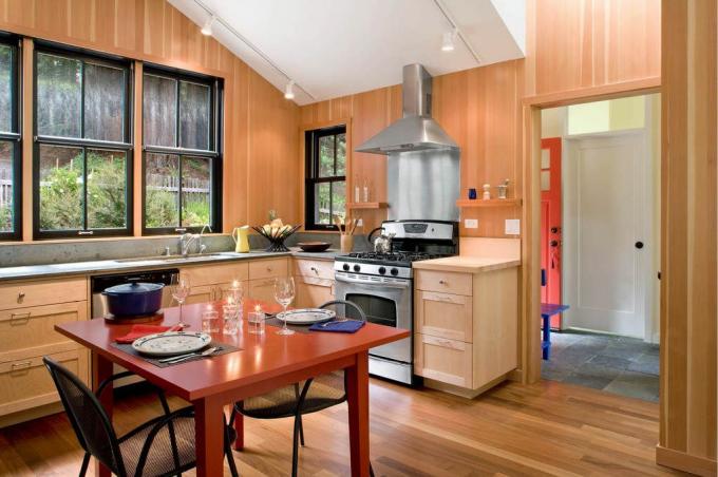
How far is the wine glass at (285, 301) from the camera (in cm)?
219.5
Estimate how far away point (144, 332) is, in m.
2.03
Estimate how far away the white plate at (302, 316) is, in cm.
227.3
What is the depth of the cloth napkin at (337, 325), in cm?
212.7
